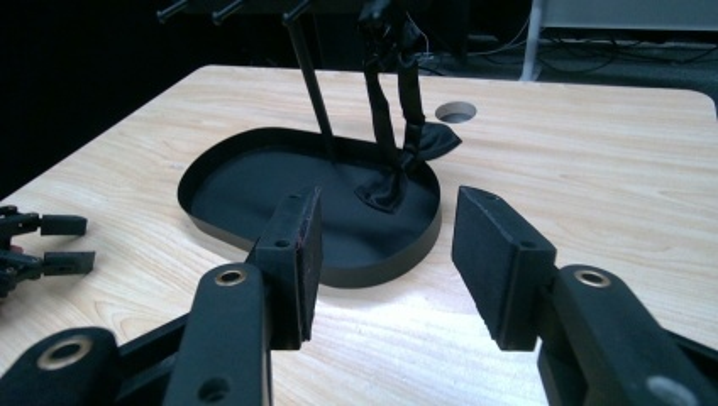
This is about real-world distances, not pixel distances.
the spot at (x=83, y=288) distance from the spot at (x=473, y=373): 37.0 cm
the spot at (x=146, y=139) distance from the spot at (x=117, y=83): 73.3 cm
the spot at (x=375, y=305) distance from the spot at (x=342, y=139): 18.9 cm
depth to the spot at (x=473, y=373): 23.9 cm
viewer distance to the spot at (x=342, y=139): 40.0 cm
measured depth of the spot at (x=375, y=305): 28.7 cm
